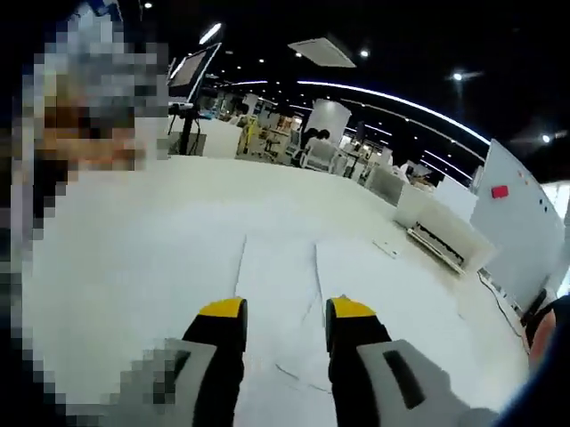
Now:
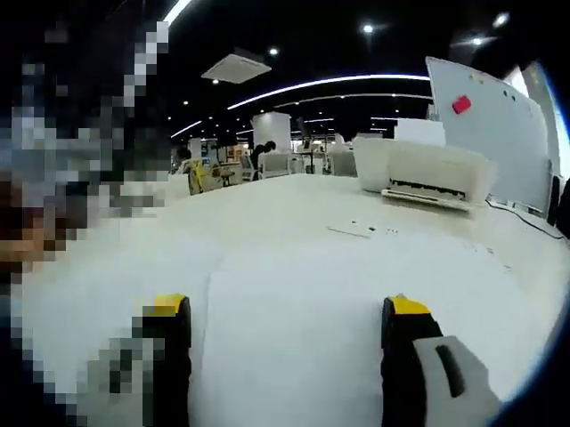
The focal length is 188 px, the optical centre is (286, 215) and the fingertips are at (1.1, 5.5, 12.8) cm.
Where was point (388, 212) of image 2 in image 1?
[406, 247]
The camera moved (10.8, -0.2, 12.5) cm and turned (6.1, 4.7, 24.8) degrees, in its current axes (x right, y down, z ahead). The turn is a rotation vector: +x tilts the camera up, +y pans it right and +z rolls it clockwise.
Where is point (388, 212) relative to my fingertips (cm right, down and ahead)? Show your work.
Same point in image 1: (406, 247)
Lens distortion: too large to triangulate
Depth by eye ≈ 30.6 cm
Right of the camera ≈ 18.7 cm
Down from the camera ≈ -0.7 cm
From the fingertips = (right, down, depth) - fingertips = (18.7, -0.7, 30.6) - (1.1, 5.5, 12.8) = (17.6, -6.2, 17.8) cm
Between the fingers? no
